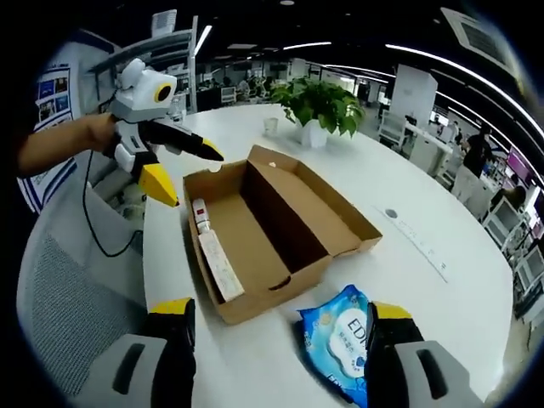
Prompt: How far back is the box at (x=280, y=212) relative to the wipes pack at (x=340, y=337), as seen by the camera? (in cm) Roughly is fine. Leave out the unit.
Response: 12

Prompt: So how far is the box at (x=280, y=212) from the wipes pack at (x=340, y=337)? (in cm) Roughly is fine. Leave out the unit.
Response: 22

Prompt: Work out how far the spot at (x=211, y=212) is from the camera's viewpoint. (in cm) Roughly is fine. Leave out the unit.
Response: 38

